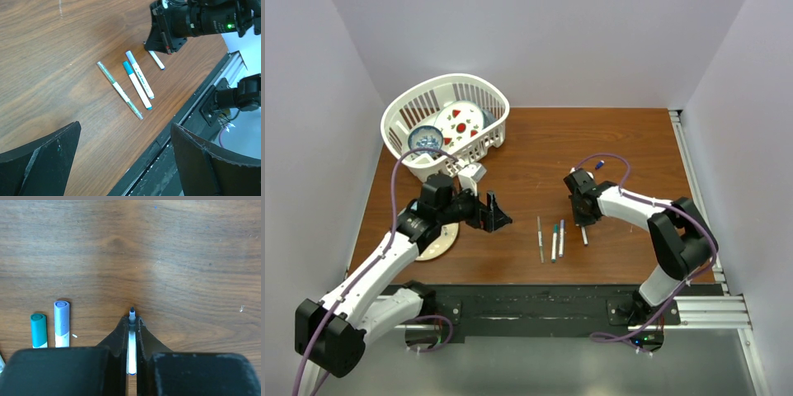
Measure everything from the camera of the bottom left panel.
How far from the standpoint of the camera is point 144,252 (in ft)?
0.405

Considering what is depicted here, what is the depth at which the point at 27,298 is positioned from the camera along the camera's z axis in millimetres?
136

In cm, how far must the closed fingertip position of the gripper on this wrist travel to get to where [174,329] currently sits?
4.6

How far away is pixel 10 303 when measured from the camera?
0.450 ft

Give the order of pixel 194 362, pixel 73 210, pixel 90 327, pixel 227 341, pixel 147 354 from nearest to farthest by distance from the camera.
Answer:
pixel 194 362, pixel 147 354, pixel 73 210, pixel 90 327, pixel 227 341

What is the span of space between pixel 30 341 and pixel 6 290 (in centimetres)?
5.6

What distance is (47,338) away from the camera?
0.157m

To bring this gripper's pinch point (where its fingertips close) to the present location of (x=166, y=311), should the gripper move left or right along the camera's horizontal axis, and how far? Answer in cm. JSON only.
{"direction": "right", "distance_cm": 3.3}

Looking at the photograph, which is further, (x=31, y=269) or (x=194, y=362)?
(x=31, y=269)

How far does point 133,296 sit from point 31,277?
0.276ft

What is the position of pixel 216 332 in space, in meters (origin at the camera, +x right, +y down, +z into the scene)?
(0.087, 0.034, 0.168)

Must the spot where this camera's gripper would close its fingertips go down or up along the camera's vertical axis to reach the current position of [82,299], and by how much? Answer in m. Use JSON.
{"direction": "up", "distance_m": 0.019}

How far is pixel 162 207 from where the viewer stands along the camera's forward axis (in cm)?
10.9

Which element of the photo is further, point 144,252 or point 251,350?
point 251,350

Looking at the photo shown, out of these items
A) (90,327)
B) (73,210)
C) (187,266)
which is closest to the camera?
(73,210)

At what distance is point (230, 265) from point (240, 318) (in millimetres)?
62

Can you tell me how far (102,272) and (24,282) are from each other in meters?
0.064

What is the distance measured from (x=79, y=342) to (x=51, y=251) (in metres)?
0.091

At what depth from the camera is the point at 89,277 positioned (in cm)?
13.0

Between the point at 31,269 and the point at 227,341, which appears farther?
the point at 227,341

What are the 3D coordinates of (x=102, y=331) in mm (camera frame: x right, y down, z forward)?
(-30, 31, 158)

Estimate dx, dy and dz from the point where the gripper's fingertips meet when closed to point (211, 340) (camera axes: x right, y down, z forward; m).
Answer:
(0.086, 0.025, 0.024)

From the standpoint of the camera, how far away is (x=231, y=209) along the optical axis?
0.368ft

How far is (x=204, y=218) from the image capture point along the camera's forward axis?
4.48 inches

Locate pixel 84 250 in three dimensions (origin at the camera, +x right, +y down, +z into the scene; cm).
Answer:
(-3.7, -3.7, 12.0)

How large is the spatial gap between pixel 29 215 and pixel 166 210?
0.093 m

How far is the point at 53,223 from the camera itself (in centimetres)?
10.9
